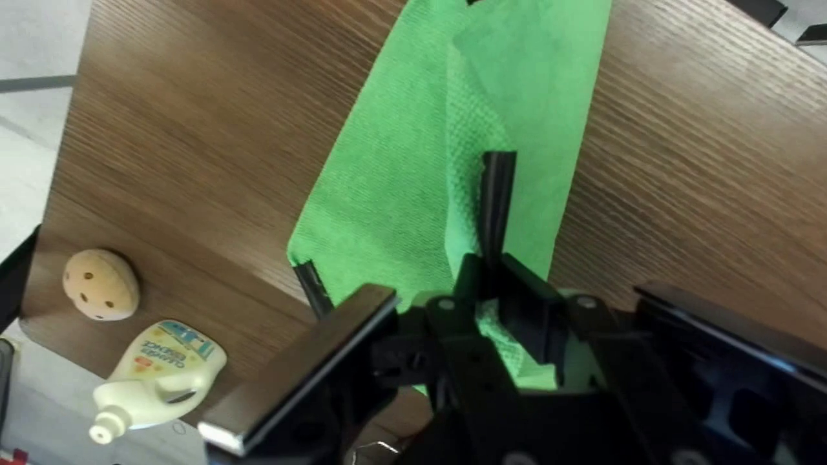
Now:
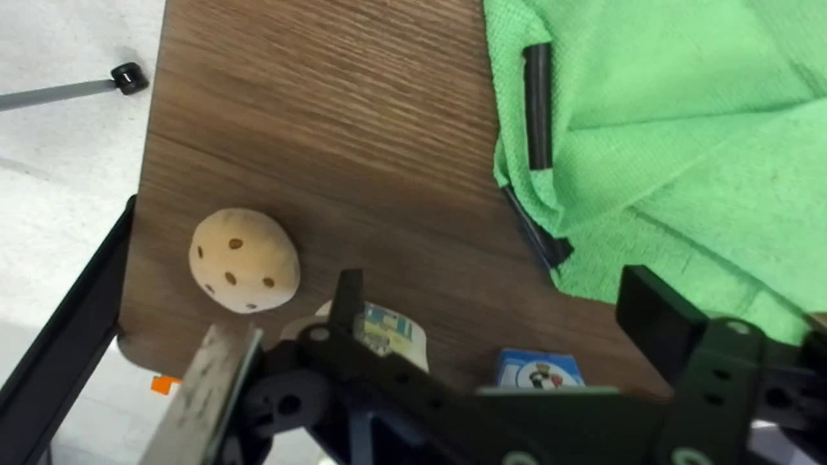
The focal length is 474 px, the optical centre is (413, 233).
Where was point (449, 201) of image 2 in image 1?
[243, 268]
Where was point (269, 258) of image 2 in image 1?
[110, 289]
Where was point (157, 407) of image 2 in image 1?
hidden
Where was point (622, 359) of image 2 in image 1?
hidden
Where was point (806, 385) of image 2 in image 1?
on the gripper
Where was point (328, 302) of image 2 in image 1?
[161, 320]
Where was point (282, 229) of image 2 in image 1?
[129, 267]
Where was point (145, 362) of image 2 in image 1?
[36, 337]
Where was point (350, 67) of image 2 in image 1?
[180, 174]
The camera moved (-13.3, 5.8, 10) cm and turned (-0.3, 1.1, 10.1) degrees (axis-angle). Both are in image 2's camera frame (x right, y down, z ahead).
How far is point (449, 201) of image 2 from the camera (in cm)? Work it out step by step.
Same point in image 1: (243, 268)
Lens distortion: small
Without the rotation = (243, 268) rotated by (0.3, -1.1, -10.1) degrees = (241, 296)
Parallax in x = 241 - 449 = -208 px
Pixels from centre = 241 - 413 = -172 px
Depth = (focal length * move right - pixels from centre * move ahead) / parallax = (474 * (-13.3) - (-172) * 10) / (-208) = (-6304.2 - (-1720)) / (-208) = -4584.2 / (-208) = 22.0 cm
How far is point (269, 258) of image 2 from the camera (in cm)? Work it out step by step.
Same point in image 1: (110, 289)
Lens distortion: small
Without the rotation = (110, 289) rotated by (0.3, -1.1, -10.1) degrees = (112, 341)
Parallax in x = 112 - 269 = -157 px
Pixels from centre = 112 - 413 = -301 px
Depth = (focal length * move right - pixels from centre * move ahead) / parallax = (474 * (-13.3) - (-301) * 10) / (-157) = (-6304.2 - (-3010)) / (-157) = -3294.2 / (-157) = 21.0 cm
